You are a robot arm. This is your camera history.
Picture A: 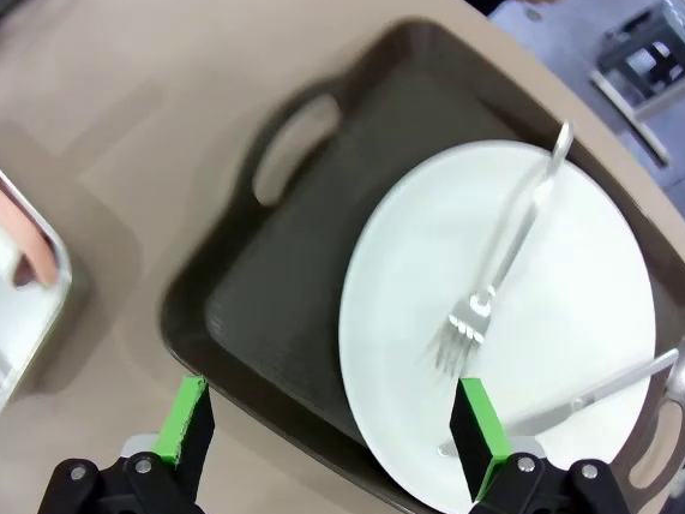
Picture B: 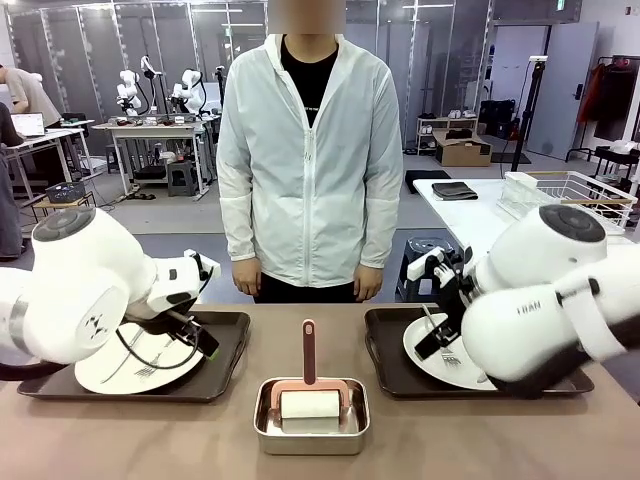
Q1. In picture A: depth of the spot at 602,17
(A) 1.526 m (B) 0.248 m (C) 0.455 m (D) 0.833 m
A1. A

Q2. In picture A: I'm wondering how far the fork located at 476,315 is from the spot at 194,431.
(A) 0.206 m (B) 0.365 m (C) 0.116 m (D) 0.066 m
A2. A

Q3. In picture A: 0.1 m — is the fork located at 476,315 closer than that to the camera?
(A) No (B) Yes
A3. A

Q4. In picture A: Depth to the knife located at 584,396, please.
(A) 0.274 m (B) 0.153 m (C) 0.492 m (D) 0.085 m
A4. A

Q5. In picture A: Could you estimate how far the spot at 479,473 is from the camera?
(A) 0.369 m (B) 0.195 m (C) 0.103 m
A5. C

